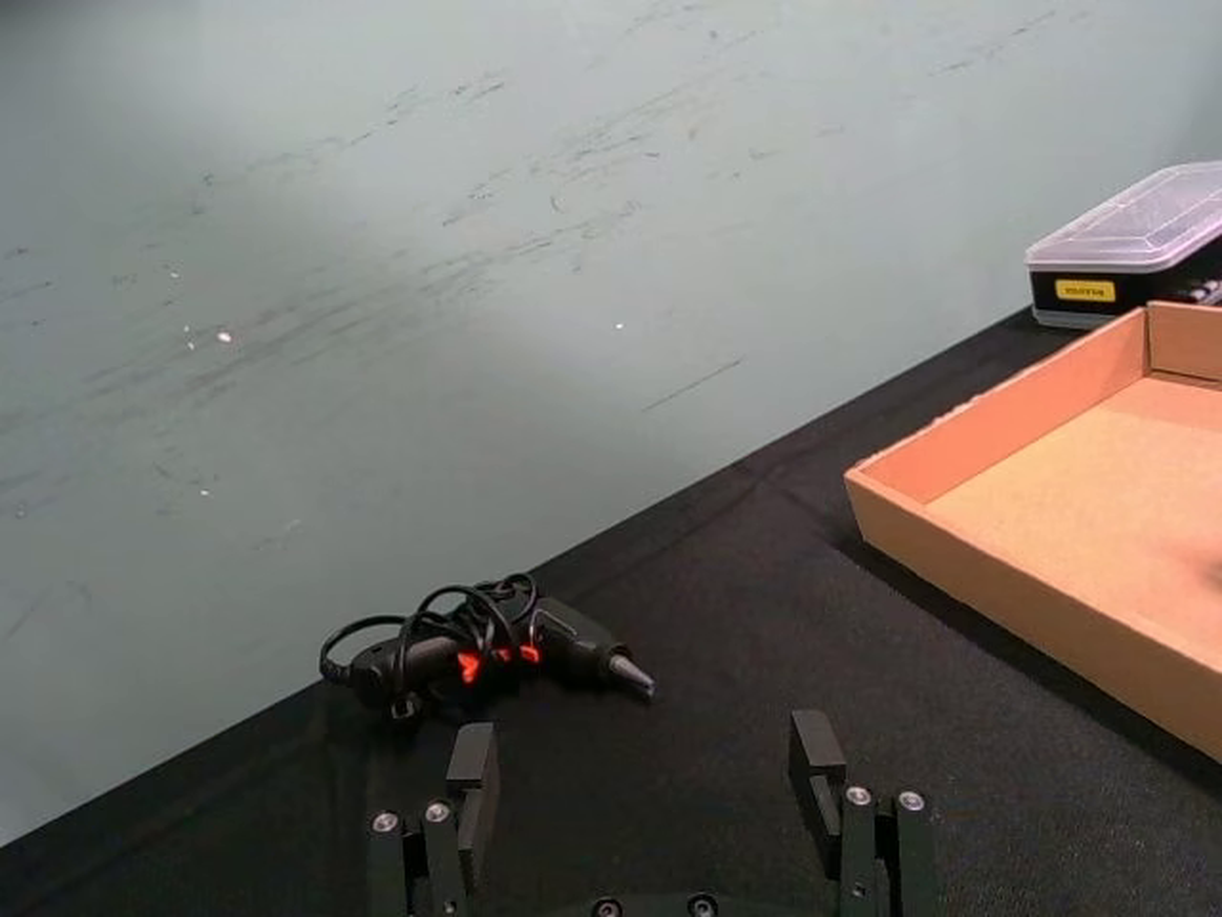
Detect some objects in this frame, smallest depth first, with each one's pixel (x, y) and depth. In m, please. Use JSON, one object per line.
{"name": "brown cardboard box", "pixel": [1075, 503], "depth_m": 0.337}
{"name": "black plastic storage box", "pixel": [1158, 239], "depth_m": 0.435}

